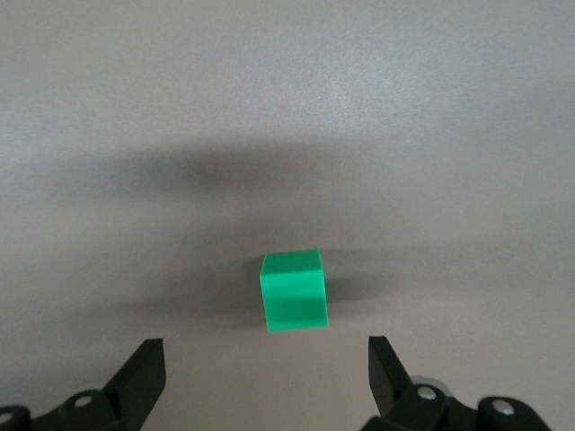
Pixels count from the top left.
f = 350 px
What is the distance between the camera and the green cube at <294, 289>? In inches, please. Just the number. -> 7.8
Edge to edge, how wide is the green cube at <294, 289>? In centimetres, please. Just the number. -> 3.6
